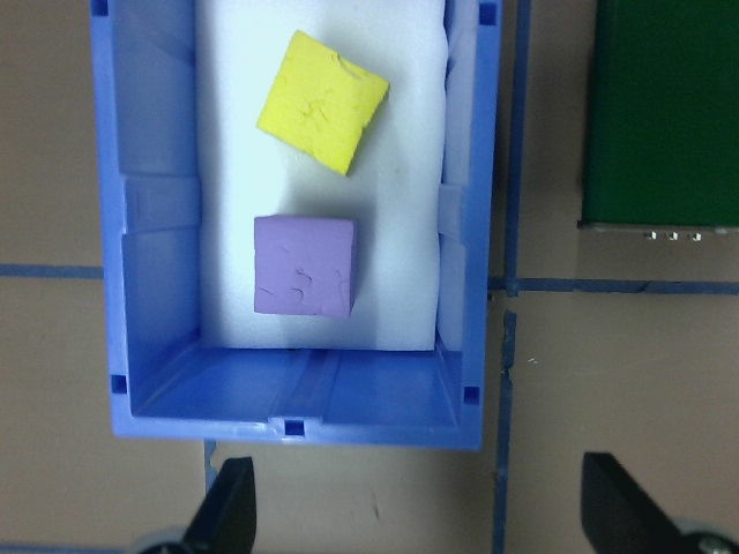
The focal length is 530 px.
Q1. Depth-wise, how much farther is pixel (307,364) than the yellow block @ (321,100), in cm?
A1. 5.9

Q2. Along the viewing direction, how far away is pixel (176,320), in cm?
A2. 35.0

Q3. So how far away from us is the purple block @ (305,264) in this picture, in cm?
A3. 32.3

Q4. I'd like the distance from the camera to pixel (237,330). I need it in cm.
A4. 39.1

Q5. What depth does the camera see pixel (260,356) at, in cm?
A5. 38.7

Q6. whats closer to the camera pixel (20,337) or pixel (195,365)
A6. pixel (195,365)

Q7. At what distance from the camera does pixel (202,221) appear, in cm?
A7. 38.1

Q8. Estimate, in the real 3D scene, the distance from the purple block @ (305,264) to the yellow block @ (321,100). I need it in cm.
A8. 9.7

